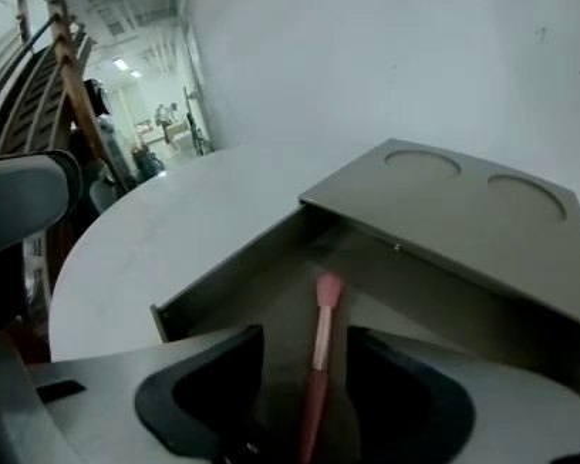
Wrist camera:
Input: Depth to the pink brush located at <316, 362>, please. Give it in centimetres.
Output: Approximately 11.7 cm.
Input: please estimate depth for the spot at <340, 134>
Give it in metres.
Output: Maybe 0.524 m.
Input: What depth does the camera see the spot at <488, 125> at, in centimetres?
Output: I'd estimate 21.3 cm.
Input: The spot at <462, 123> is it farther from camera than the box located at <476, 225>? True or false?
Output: True
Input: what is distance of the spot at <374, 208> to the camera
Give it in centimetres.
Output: It's about 15.1 cm away.
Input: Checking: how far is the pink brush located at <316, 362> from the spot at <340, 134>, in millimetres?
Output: Roughly 542 mm in a straight line.
